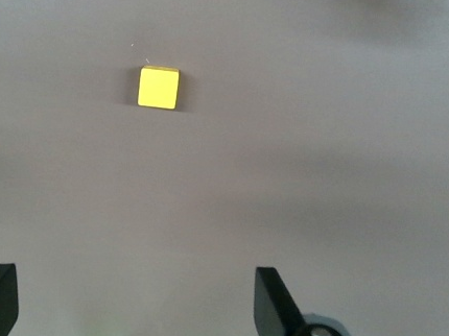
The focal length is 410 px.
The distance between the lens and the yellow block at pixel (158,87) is 53 cm.
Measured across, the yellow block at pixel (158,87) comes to 5 cm.
